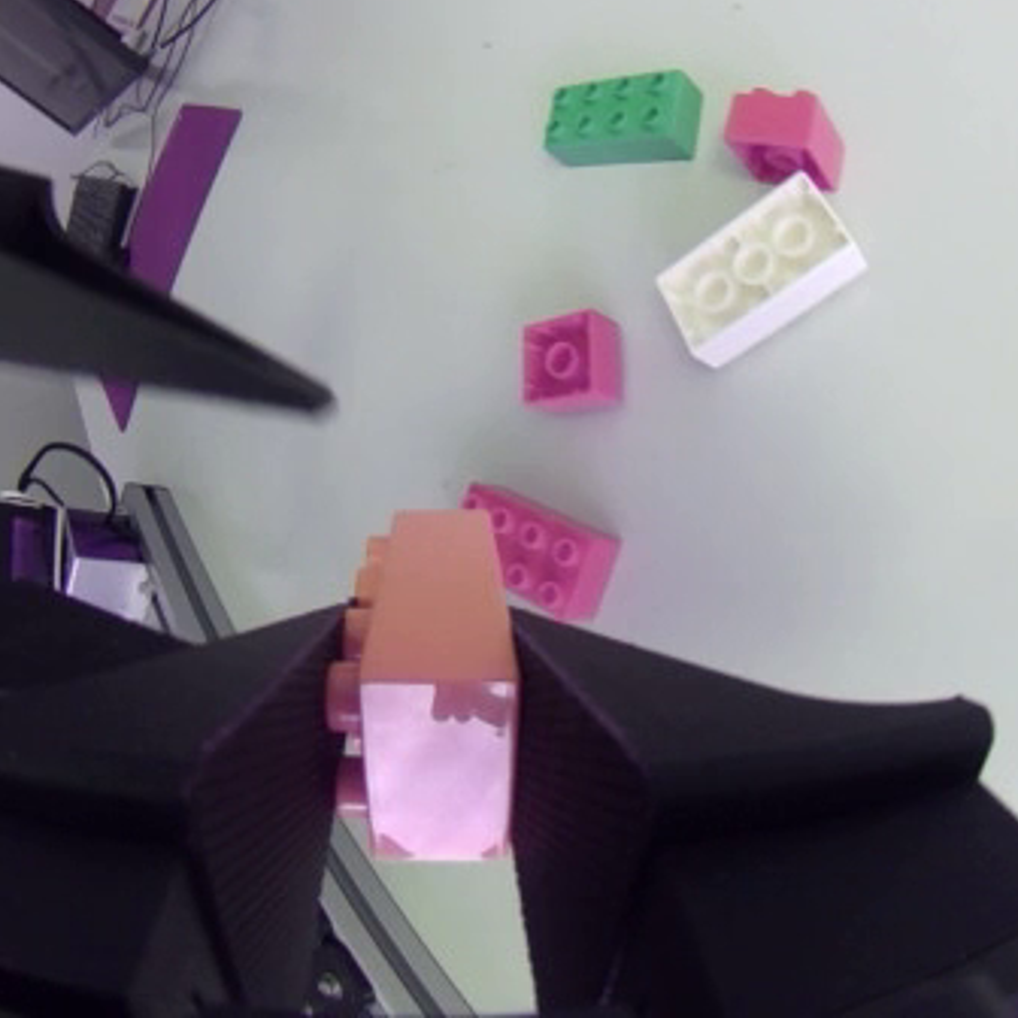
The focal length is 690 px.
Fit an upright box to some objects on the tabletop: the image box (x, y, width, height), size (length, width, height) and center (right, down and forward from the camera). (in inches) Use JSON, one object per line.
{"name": "green toy brick", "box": [545, 70, 158, 97], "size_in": [2.4, 1.2, 0.9], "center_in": [1.9, -5.9, 9.4]}

